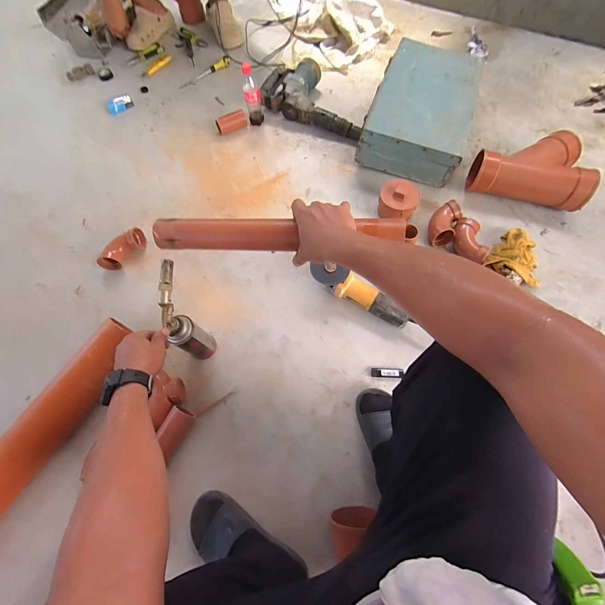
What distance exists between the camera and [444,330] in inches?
11.13

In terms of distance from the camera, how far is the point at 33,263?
84.5 centimetres

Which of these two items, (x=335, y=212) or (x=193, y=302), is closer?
(x=335, y=212)

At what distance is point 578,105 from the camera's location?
1.002 m

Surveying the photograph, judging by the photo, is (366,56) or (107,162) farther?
(366,56)

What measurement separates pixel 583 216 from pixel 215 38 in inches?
58.68

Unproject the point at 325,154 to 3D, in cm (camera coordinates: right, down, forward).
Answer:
(7.8, -50.4, 98.0)

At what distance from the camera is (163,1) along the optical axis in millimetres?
1186

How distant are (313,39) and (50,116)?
3.483ft

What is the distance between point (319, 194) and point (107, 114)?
876 mm

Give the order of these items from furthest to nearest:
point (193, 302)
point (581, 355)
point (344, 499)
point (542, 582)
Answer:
point (193, 302)
point (344, 499)
point (542, 582)
point (581, 355)

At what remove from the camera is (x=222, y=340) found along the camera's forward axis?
0.758 m

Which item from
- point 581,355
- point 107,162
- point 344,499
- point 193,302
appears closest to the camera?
point 581,355

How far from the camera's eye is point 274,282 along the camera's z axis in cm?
81.8

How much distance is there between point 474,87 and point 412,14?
2.162 ft

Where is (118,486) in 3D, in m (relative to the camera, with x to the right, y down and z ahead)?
(-0.198, 0.198, 0.310)

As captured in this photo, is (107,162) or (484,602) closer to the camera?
(484,602)

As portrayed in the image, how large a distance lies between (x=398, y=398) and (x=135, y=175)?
107.1 cm

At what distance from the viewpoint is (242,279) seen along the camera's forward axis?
0.823 metres

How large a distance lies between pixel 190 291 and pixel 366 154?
669 millimetres

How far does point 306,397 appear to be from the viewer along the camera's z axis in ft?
2.273

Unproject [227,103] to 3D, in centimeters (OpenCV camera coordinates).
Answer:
(-28.0, -74.4, 107.7)

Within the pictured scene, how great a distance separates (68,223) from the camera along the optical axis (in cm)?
89.9
